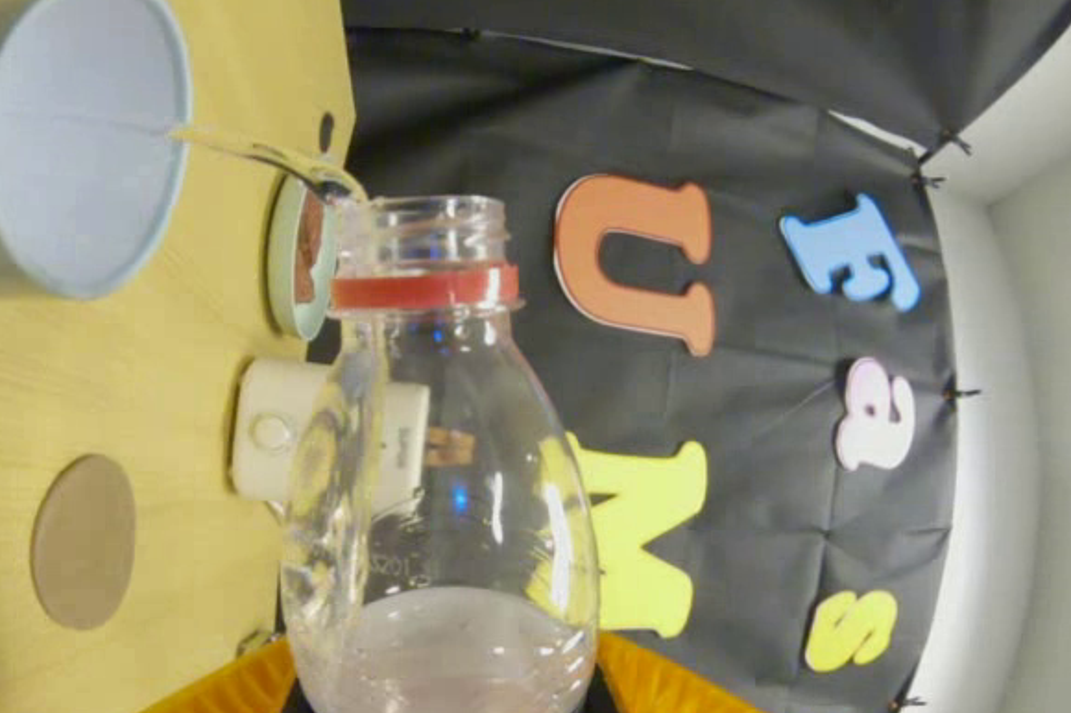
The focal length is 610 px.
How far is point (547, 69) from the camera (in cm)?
93.7
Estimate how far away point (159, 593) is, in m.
0.398
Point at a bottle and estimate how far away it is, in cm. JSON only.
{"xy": [442, 531], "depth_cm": 9.4}
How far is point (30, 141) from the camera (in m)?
0.089
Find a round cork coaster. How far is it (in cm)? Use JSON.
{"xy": [82, 545], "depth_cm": 29.1}
